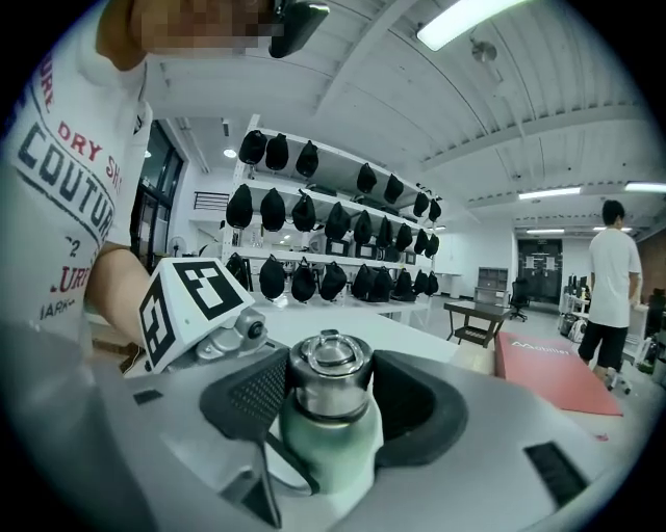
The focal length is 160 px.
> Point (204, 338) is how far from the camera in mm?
88
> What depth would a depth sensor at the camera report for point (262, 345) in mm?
142
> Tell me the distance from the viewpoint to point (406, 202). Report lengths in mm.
1763
